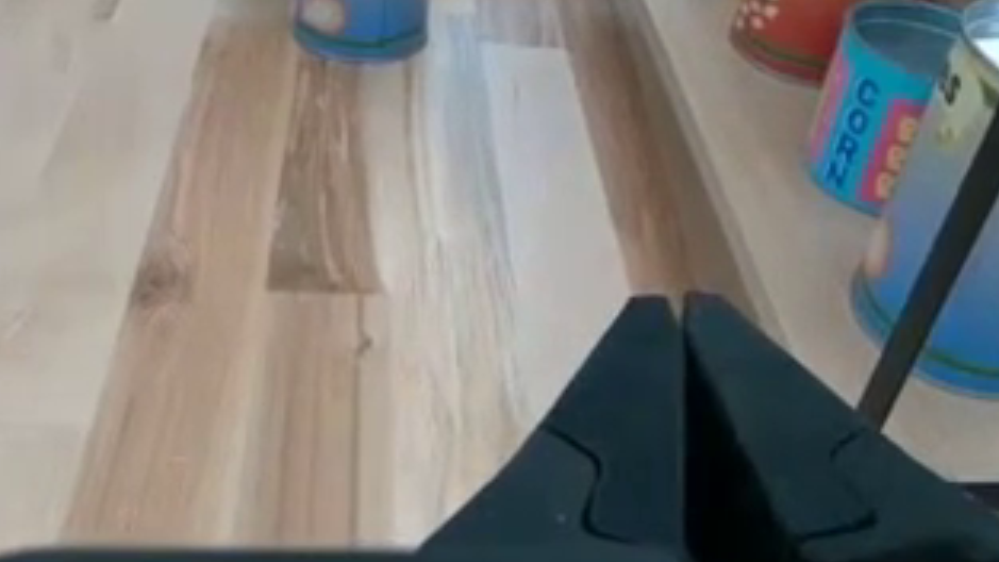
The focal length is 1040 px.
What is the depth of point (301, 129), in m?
0.44
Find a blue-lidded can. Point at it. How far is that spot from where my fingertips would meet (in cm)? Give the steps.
Where the fingertips would meet: pixel (661, 348), depth ≈ 10.9 cm
Blue-lidded can: pixel (901, 33), depth ≈ 37.3 cm
Forward = object depth - fingertip depth = 37.3 - 10.9 = 26.4 cm
Right of the fingertips ≈ 11.3 cm
Down from the fingertips ≈ -6.8 cm
Total distance = √(forward² + right² + down²) = √(26.4² + 11.3² + (-6.8)²) = 29.5 cm
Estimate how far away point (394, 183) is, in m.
0.42
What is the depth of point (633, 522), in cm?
6.1
